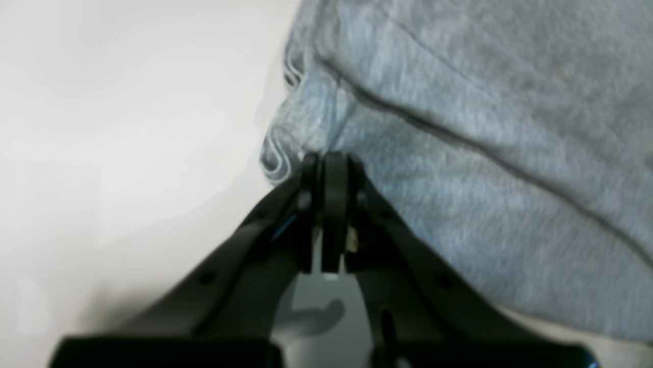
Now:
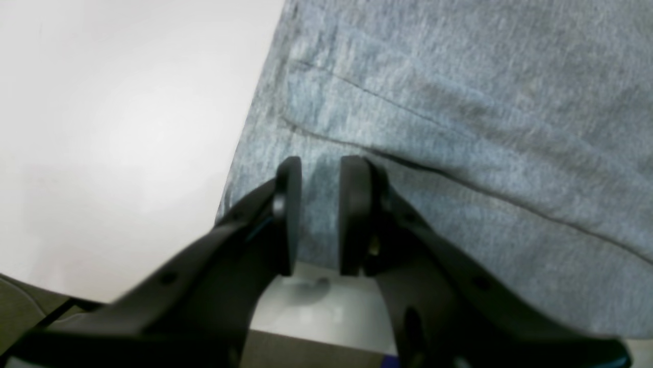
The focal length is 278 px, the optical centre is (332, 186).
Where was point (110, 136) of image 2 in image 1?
out of view
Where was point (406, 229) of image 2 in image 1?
on the gripper
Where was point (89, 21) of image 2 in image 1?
out of view
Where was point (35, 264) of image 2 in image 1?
out of view
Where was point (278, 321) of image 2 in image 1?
out of view
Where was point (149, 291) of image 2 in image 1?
on the gripper
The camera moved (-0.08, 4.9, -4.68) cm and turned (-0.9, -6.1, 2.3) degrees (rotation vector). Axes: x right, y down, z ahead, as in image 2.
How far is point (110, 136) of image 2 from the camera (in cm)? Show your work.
Match in image 1: out of view, so can't triangulate
Depth ≈ 13.7 cm
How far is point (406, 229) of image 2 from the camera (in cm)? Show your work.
Match in image 1: it moves with the camera, so can't triangulate
Depth ≈ 8.0 cm
